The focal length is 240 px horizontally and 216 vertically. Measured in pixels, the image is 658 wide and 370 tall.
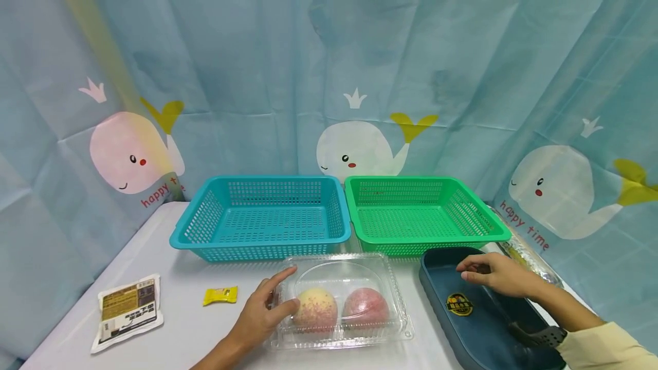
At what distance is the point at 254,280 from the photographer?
50.5 centimetres

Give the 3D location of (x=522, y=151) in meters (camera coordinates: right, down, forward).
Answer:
(0.525, -0.104, 0.671)

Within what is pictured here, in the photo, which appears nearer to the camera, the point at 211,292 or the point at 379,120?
the point at 211,292

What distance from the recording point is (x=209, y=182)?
1.970 ft

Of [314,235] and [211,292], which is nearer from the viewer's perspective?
[211,292]

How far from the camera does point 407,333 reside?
374 millimetres

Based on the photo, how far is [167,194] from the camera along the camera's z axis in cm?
69.8

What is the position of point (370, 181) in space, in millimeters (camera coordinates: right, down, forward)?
(101, -13, 687)

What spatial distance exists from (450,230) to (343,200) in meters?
0.323

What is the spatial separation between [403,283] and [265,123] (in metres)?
0.523

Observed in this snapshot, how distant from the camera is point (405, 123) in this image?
1.944ft

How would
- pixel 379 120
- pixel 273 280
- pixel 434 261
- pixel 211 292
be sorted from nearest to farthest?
pixel 273 280
pixel 211 292
pixel 379 120
pixel 434 261

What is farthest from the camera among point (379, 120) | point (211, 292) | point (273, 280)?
point (379, 120)

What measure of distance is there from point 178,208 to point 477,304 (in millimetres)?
779

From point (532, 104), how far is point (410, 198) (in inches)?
15.70

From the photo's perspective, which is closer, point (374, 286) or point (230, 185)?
point (374, 286)

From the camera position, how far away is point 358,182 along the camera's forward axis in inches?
26.92

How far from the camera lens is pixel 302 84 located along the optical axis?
527mm

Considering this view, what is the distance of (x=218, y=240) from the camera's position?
57.7 centimetres

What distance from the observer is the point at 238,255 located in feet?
1.717

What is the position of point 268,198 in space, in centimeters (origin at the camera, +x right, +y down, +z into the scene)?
(-19.2, 4.2, 68.9)

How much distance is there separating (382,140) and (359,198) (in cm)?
20.5

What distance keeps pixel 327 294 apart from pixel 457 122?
547mm
